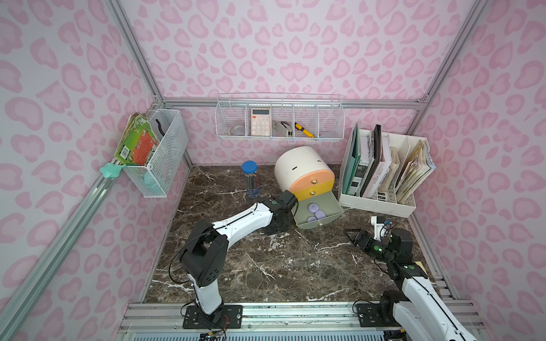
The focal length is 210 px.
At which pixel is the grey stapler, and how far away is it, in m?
(280, 126), 1.034 m
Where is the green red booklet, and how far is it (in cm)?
(138, 141), 74.0 cm
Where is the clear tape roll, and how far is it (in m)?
(239, 130), 0.996 m
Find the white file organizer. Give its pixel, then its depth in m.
(375, 172), 0.855 m
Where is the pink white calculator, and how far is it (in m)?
(260, 119), 0.965 m
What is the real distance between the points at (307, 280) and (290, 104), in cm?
75.1
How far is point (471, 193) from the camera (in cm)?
78.6
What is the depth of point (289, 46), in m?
0.822
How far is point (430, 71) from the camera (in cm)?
88.6
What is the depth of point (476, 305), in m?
0.757
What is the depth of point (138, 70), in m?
0.833
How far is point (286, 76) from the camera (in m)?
0.906
